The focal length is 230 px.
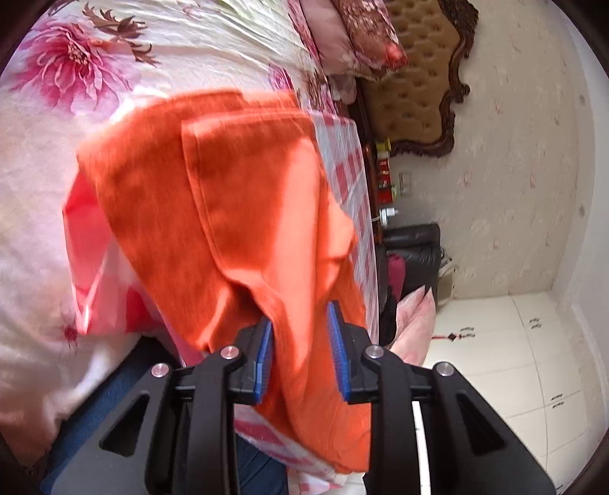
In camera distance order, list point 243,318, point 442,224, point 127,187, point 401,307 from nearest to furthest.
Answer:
point 127,187, point 243,318, point 401,307, point 442,224

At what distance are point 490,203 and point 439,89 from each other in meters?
0.910

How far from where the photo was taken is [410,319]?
127.2 cm

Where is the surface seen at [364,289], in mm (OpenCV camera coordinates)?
(130, 83, 494)

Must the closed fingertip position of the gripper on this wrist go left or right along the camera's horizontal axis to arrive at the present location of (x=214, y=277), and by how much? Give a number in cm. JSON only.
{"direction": "left", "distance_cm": 4.1}

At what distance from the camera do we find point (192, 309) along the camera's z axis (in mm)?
89

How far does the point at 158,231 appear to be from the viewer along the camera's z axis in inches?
2.96

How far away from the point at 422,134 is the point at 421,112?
14.4 cm

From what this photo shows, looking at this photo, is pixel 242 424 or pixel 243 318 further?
pixel 242 424

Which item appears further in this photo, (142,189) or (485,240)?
(485,240)

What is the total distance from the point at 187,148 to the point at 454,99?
164.7 centimetres

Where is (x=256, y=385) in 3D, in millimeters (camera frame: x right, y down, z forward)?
(-16, 45, 68)

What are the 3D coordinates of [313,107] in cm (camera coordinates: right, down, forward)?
(2.8, -44.2, 62.7)

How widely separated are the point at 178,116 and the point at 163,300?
7.5 centimetres

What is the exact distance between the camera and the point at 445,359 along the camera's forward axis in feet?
4.539

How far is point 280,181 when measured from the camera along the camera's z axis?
6.05 inches

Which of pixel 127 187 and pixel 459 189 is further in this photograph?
pixel 459 189

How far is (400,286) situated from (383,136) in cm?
94.0

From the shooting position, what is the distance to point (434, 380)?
61 millimetres

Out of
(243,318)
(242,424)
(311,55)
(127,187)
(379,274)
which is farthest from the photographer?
(379,274)

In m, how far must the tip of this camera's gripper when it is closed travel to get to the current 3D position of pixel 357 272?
0.314

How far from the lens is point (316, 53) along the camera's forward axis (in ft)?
2.330

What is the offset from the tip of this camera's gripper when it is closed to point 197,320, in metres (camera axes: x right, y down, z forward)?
(-0.045, -0.005, -0.040)

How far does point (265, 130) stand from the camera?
0.133m

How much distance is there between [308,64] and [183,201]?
0.791 metres

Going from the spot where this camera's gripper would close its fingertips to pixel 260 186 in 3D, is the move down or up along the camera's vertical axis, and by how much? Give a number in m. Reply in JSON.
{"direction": "up", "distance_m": 0.072}

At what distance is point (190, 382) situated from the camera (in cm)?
6.6
